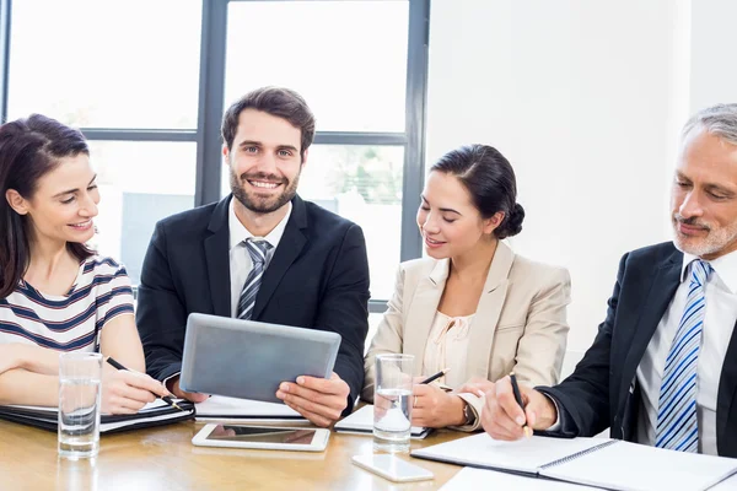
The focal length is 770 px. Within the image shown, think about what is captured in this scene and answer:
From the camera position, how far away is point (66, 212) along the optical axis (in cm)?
203

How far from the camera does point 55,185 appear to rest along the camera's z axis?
2027 mm

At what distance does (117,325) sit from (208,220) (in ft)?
1.65

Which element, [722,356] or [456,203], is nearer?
[722,356]

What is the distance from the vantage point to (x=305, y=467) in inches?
52.0

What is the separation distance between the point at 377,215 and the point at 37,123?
2.06m

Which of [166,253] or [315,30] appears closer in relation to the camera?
[166,253]

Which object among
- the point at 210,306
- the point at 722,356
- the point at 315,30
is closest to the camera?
the point at 722,356

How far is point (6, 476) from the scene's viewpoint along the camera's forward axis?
1.22 m

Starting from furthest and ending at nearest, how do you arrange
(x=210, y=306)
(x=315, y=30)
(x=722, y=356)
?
(x=315, y=30)
(x=210, y=306)
(x=722, y=356)

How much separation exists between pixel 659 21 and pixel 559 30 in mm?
418

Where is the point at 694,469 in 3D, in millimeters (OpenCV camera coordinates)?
(557, 383, 1310)

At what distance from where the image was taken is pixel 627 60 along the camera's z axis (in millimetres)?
3334

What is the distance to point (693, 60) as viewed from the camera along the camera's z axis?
9.87 feet

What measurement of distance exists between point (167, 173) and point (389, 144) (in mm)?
1222

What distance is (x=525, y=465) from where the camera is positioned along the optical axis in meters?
1.30

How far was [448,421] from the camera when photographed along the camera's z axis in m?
1.63

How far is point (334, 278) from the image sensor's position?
2.30 m

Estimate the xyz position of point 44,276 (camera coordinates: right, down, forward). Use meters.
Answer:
(-0.87, 0.08, 2.05)

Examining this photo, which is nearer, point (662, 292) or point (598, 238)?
point (662, 292)

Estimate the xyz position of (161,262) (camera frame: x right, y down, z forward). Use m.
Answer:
(-0.62, 0.05, 2.31)

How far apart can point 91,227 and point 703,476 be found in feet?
5.24

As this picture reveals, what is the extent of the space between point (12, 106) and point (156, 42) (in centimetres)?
92
